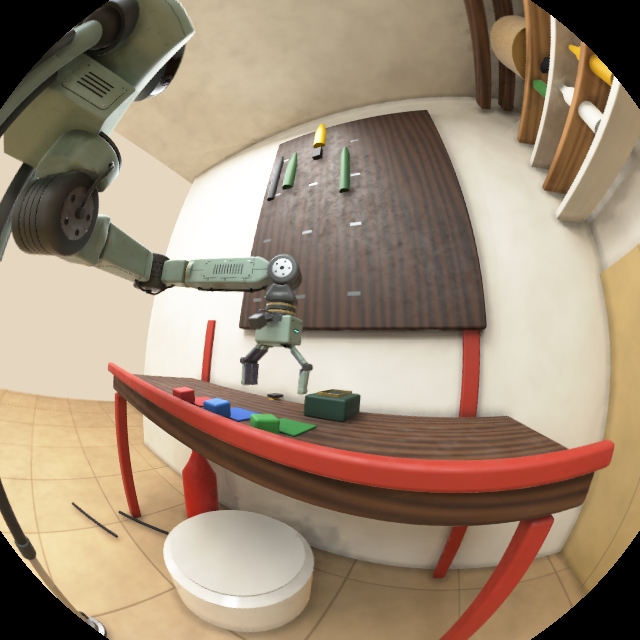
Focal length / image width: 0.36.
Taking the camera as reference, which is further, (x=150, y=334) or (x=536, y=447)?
(x=150, y=334)

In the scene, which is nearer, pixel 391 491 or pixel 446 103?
pixel 391 491

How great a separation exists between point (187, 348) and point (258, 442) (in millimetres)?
1168

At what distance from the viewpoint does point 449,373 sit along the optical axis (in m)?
0.66

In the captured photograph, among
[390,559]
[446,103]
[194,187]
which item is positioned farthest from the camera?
[194,187]

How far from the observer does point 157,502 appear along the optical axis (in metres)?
0.73

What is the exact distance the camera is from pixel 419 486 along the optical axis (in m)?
0.20

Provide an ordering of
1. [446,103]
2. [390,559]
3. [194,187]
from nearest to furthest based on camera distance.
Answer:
[390,559] < [446,103] < [194,187]

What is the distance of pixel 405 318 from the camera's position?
0.72 metres

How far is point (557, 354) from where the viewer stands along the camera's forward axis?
48.8 cm

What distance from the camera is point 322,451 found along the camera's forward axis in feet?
0.87

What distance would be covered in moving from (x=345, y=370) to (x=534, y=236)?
3.063 feet

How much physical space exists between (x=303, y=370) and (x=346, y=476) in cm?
21.3

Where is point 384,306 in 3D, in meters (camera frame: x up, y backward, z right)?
(0.045, -0.756, 0.217)

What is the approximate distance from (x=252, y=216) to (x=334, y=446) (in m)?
1.26

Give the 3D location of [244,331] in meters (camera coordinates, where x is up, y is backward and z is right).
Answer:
(-0.054, -1.051, -0.357)

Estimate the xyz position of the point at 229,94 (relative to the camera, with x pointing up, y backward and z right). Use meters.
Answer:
(1.573, -0.966, -0.631)

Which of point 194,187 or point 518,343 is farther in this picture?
point 194,187

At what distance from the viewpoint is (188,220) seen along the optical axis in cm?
160.2

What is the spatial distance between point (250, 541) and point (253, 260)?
0.86 metres

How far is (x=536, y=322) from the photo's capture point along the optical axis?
548 millimetres

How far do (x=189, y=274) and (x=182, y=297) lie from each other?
1.08m

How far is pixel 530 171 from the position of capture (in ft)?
1.95
